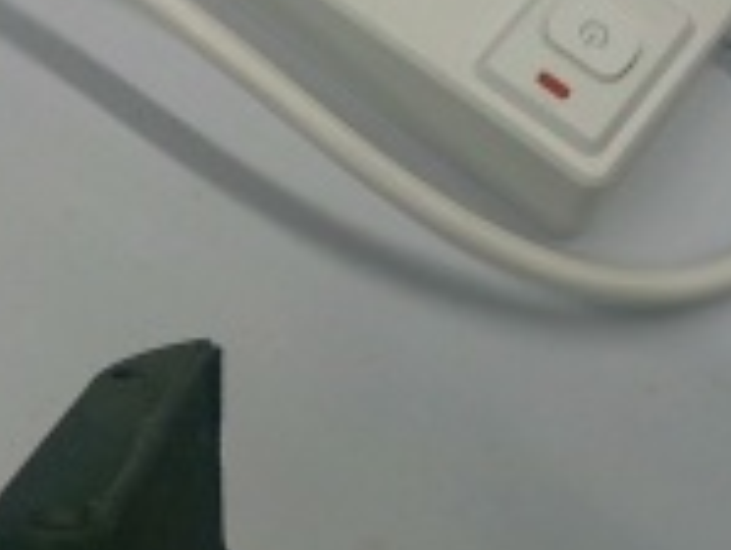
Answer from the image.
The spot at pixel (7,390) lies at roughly 8 inches from the camera.
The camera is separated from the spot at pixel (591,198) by 8 inches.
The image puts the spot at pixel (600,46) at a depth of 8 inches.
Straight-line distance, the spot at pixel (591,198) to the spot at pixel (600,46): 1 inch.
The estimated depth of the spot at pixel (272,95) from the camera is 8 inches.
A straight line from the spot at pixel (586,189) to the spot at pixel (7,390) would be 5 inches long.
